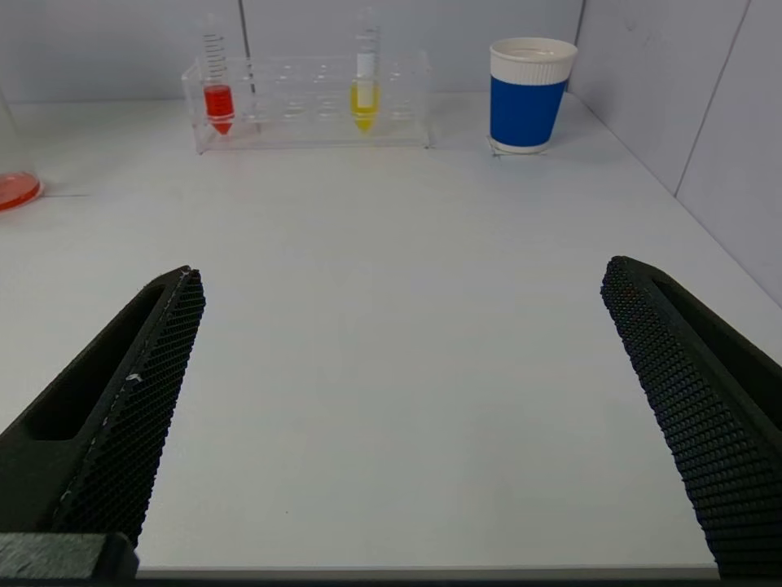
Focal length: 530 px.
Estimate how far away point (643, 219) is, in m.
0.415
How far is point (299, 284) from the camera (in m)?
0.360
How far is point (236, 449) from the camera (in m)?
0.256
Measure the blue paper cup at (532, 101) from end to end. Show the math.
Real size ≈ 10.9 cm
Edges: (532, 153), (534, 38)
Size in pixels = √((534 − 532)² + (153 − 38)²) = 115 px
